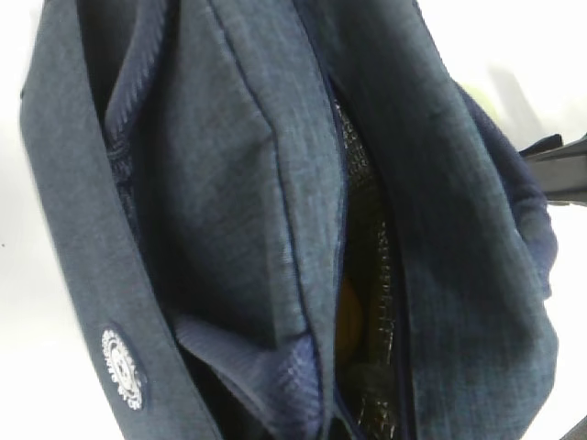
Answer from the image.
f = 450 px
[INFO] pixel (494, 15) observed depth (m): 0.41
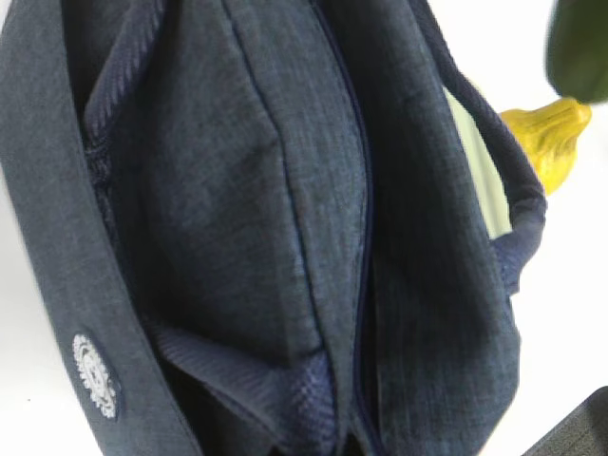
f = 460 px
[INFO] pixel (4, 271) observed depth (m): 0.26
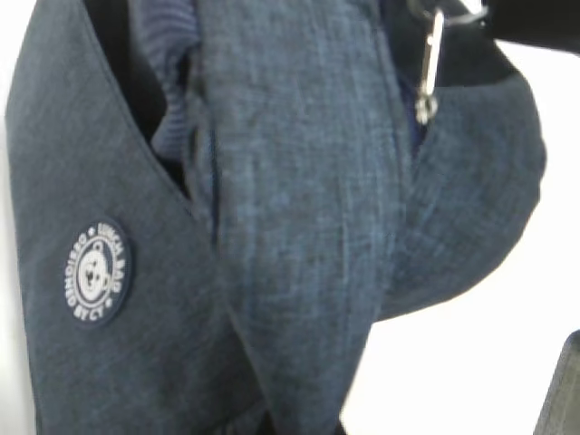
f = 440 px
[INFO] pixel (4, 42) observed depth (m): 0.26
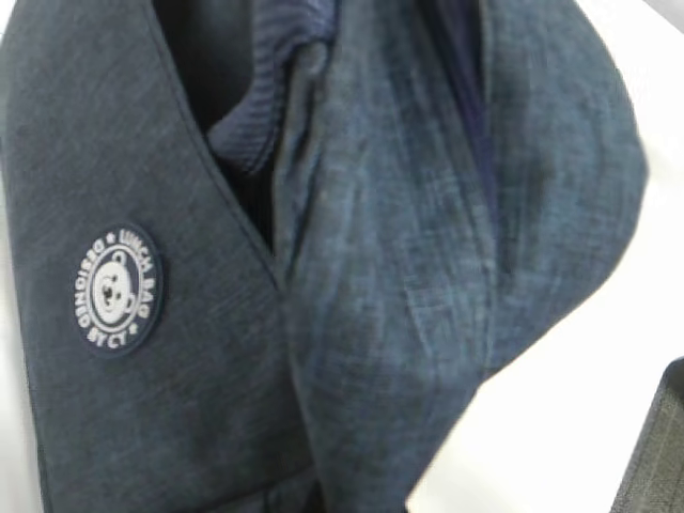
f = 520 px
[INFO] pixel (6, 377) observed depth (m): 0.18
